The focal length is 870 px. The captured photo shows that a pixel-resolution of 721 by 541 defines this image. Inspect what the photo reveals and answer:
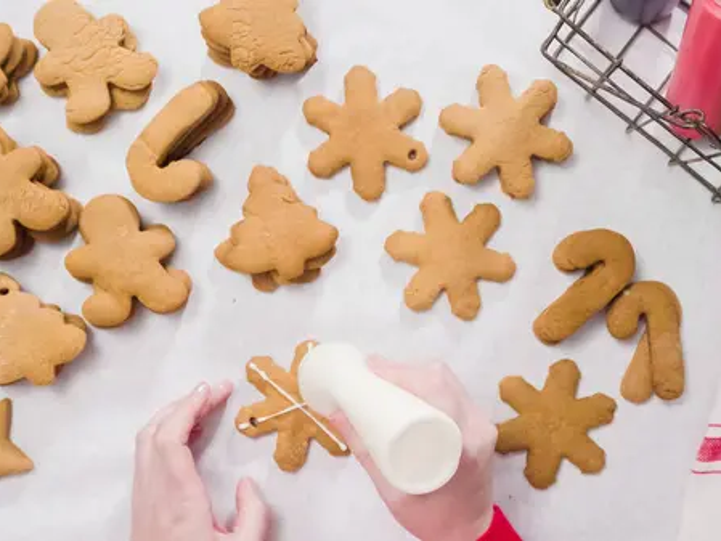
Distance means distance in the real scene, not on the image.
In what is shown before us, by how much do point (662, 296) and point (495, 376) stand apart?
16 centimetres

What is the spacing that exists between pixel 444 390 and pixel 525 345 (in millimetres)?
171

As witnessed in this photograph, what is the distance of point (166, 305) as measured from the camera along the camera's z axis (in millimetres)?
796

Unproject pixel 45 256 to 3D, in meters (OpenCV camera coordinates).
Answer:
(-0.30, -0.01, 0.84)

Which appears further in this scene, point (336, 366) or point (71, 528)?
point (71, 528)

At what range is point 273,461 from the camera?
80 centimetres

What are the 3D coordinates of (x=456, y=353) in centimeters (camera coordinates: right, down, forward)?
(9, 8, 80)

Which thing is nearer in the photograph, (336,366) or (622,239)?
(336,366)

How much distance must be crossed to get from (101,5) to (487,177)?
41 centimetres

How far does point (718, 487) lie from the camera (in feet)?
2.46

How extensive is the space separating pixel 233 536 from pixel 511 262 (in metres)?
0.34

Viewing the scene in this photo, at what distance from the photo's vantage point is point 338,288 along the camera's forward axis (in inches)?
32.1

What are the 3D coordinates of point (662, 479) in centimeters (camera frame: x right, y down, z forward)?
(27, 19, 77)

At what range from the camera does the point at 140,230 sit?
0.82 meters

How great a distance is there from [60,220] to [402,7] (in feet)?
1.24

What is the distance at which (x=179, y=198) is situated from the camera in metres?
0.80

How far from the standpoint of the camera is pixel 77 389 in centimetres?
83

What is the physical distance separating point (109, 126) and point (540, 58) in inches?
16.4

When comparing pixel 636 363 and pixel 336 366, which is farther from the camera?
pixel 636 363

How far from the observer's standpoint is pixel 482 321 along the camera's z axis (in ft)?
2.63

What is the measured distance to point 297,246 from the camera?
0.78 m
